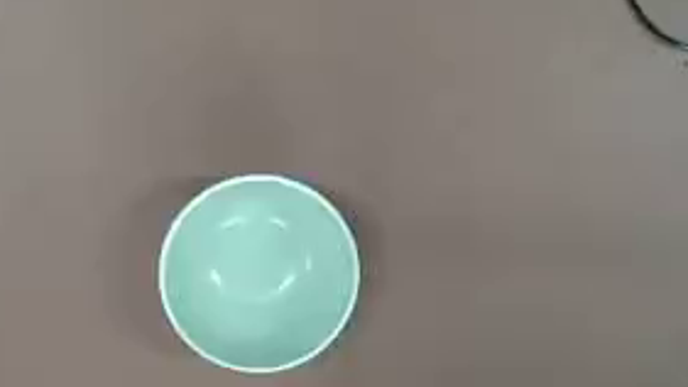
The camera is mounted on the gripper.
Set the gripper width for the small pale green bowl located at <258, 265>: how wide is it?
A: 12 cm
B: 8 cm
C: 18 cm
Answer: A
